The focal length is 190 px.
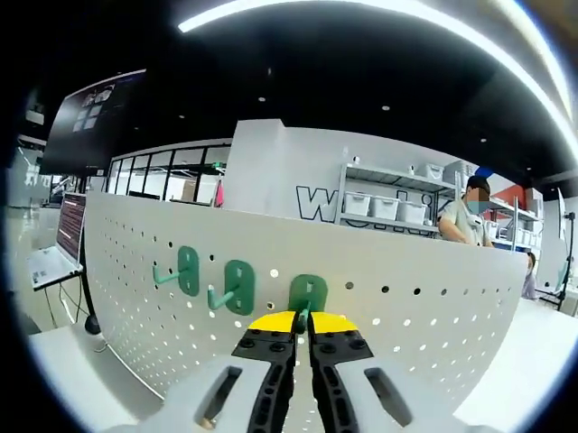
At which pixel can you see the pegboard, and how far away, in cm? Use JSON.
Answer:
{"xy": [406, 311], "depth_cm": 11.1}

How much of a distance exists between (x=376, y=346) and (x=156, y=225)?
0.217m

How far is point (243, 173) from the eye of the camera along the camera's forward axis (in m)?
2.571

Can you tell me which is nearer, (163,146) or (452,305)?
(452,305)

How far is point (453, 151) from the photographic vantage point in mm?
2327

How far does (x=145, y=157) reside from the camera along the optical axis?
3.765 meters

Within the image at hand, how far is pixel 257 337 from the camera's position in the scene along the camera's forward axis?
0.070m

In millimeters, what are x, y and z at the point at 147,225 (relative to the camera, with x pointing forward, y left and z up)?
(147, 153, -4)

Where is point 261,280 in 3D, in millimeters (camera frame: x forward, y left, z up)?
(127, 27, -41)

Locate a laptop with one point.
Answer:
(61, 257)

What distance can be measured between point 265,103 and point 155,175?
3.515m

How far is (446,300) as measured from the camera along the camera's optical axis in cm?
10.6

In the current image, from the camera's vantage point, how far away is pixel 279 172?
2678mm

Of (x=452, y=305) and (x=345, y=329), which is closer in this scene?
(x=345, y=329)

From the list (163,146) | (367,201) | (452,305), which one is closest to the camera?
(452,305)

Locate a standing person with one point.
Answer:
(465,225)

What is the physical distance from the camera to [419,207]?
1.915 m

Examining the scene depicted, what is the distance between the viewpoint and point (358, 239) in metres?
0.118

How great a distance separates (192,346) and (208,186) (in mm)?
3803

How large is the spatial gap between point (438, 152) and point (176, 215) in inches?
136.82
